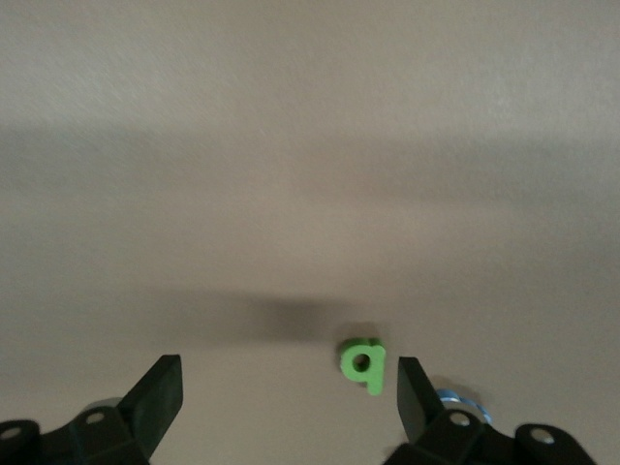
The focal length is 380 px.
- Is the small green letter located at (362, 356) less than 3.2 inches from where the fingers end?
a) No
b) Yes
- b)
